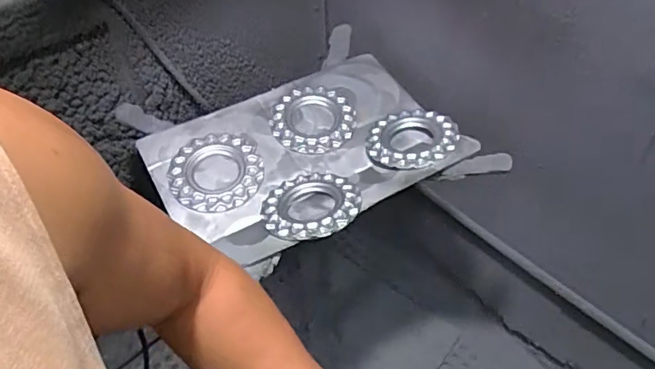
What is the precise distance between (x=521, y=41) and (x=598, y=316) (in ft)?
2.097

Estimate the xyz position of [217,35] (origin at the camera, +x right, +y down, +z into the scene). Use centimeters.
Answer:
(-26.1, -35.4, 124.3)

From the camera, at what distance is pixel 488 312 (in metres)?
1.487

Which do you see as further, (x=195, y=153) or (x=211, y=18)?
(x=211, y=18)

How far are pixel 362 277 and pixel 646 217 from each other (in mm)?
789

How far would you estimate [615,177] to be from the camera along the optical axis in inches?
42.58

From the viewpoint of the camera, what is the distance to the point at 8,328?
200 mm

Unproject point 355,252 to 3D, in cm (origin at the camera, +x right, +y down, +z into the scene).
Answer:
(8.7, 20.8, 160.7)

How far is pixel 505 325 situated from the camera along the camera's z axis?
1.464m

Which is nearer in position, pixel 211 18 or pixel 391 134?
pixel 391 134

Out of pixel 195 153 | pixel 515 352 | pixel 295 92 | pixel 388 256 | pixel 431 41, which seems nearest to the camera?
pixel 195 153

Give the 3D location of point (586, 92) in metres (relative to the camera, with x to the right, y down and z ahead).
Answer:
(0.516, -0.183, 1.046)

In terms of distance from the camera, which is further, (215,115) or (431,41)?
(431,41)

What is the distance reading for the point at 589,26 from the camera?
926 mm

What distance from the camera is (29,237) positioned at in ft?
0.694

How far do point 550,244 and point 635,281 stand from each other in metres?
0.189

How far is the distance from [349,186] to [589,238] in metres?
0.624

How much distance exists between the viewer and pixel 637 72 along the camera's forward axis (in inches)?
36.50

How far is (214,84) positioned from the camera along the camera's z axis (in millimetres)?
1294

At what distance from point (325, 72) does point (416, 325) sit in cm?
78.6

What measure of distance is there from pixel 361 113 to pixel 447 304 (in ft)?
2.403

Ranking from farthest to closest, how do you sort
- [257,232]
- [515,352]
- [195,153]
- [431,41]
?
[515,352] > [431,41] > [195,153] > [257,232]

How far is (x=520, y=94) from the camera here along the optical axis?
1.190 metres
